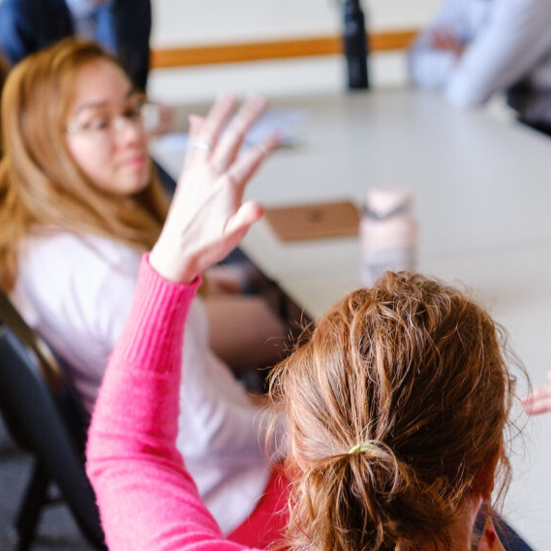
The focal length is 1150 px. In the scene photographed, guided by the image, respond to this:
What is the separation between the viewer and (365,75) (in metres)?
3.98

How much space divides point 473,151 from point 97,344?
1.54 metres

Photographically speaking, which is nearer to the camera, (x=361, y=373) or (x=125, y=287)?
(x=361, y=373)

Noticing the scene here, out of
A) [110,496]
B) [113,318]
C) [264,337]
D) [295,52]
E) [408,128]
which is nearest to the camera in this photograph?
[110,496]

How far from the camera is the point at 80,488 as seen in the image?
5.41 feet

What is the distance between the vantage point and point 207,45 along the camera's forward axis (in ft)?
15.9

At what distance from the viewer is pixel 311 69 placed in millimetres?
5040

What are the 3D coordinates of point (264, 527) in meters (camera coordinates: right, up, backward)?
(-0.01, -0.36, -1.62)

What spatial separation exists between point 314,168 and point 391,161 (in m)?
0.20

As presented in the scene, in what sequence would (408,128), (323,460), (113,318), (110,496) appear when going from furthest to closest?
1. (408,128)
2. (113,318)
3. (110,496)
4. (323,460)

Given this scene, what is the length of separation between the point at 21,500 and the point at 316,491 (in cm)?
211

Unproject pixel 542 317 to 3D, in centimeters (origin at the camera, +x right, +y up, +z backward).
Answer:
(44, -7, -185)

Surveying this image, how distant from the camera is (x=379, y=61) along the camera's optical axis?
514cm

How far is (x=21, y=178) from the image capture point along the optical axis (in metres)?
1.83

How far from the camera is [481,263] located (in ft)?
7.03

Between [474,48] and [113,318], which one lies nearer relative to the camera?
[113,318]

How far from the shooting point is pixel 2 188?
1907 mm

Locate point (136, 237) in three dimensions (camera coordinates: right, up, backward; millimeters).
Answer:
(-216, 59, -1798)

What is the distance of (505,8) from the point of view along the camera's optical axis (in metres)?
3.52

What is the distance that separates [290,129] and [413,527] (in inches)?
105

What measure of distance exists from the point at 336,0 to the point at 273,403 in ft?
10.3

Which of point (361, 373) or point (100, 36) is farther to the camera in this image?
point (100, 36)

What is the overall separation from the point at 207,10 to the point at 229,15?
0.10 metres
